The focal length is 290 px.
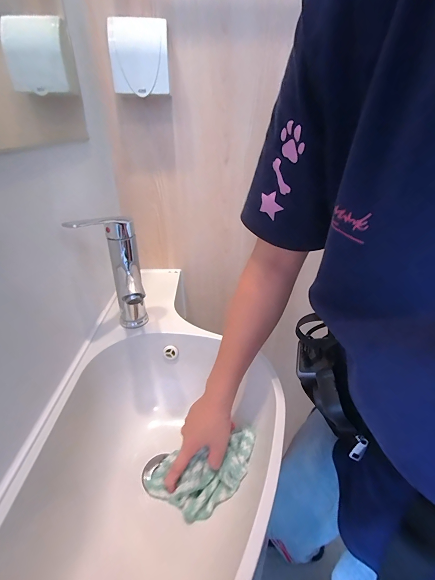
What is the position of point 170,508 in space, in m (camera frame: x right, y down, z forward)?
(-0.064, 0.296, 0.387)

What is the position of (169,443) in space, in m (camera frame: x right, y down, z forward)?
(-0.078, 0.247, 0.459)

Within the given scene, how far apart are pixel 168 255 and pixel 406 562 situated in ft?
2.025

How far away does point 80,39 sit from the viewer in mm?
443

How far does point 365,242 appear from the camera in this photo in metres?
0.191

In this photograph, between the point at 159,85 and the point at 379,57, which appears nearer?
the point at 379,57

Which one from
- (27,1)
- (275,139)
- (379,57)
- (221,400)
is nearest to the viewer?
(379,57)

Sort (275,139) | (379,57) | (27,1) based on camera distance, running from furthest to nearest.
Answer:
(27,1) > (275,139) > (379,57)

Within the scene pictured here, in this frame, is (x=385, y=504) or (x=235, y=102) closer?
(x=385, y=504)

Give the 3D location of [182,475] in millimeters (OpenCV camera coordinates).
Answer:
(-49, 260, 399)

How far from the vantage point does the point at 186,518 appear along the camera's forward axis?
0.373m

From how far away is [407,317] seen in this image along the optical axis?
16.9 centimetres

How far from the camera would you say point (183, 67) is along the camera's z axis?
20.37 inches

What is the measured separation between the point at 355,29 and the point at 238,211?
0.470 meters

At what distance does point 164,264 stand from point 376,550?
60.6cm

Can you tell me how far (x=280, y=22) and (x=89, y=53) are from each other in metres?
0.328

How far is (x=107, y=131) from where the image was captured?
0.536m

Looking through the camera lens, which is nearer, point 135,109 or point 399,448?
point 399,448

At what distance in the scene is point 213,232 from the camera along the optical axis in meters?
0.670

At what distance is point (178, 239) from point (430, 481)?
0.600 m

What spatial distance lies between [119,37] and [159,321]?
48.1cm

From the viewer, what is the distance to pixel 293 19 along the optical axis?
0.489 m

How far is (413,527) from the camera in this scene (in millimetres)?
250
